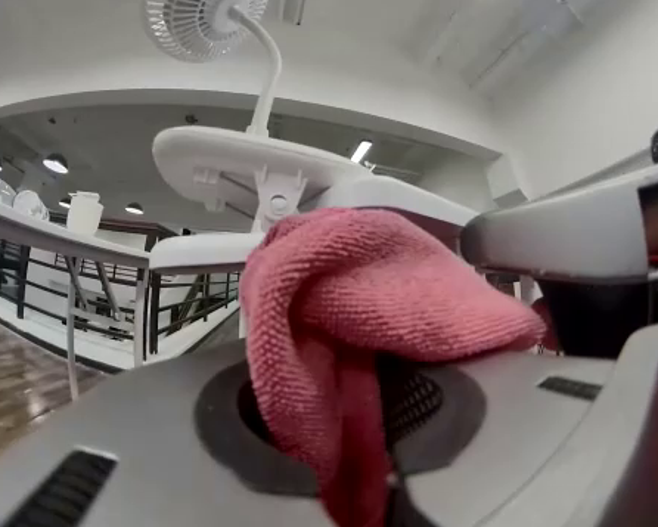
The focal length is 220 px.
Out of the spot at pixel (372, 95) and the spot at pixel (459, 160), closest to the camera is the spot at pixel (372, 95).
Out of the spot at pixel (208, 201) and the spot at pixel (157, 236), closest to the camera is the spot at pixel (208, 201).
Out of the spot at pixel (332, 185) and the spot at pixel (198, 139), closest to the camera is the spot at pixel (198, 139).
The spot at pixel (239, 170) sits 9.0 centimetres from the camera.
